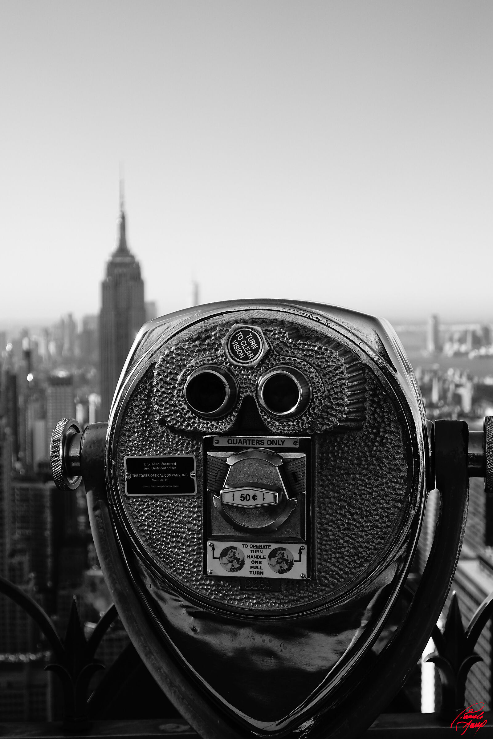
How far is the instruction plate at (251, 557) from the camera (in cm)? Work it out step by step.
Endpoints: (207, 558), (306, 561)
True size: about 9.0 cm
Apparent size = sqrt((306 - 207)^2 + (561 - 558)^2) = 99 px
Focal length: about 1070 px
Depth = focal length * true size / apparent size = 1070 * 9.0 / 99 = 97.3 cm
